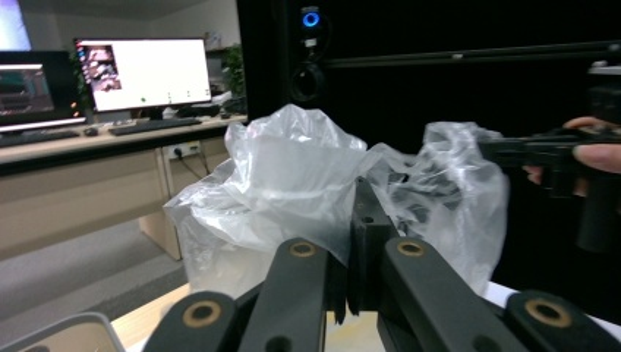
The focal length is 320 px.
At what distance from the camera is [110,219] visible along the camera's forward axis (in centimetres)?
149.6

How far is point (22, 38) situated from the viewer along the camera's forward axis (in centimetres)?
338.4

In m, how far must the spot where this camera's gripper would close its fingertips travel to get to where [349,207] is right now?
0.025

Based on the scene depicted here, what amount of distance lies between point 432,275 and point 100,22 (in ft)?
19.287

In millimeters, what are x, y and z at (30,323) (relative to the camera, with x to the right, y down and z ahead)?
(-1221, 639, 1376)

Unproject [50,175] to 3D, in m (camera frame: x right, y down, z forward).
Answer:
(-1.055, -0.005, 1.279)

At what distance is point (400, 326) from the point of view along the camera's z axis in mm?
68

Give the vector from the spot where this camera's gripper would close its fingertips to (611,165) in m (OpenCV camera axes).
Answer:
(0.227, -0.016, 0.135)

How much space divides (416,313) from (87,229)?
68.13 inches

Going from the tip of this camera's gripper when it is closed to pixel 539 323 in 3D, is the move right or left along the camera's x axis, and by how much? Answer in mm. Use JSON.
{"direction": "right", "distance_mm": 29}

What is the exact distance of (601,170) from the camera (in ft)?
0.851

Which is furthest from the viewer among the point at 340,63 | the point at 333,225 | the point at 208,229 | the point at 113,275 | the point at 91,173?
the point at 113,275

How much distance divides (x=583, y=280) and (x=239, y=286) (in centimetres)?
117.9

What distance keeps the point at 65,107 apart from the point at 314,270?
1.964 metres

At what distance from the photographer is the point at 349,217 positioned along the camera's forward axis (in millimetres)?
87

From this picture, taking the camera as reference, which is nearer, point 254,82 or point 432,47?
point 432,47

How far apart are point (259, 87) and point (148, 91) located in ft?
2.260

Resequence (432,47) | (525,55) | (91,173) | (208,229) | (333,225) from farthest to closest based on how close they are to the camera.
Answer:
(91,173) → (432,47) → (525,55) → (208,229) → (333,225)

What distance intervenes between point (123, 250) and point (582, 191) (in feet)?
7.202

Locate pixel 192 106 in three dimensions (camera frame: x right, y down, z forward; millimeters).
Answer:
(-704, -419, 1897)

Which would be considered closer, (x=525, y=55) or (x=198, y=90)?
(x=525, y=55)

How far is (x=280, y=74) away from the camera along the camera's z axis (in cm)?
144.9

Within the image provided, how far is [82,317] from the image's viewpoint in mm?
355

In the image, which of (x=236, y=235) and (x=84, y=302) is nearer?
(x=236, y=235)

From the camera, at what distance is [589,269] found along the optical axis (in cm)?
89.9

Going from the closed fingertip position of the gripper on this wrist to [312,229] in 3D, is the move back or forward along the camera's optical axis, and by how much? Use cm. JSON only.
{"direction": "back", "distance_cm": 2.8}

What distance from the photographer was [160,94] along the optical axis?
1729mm
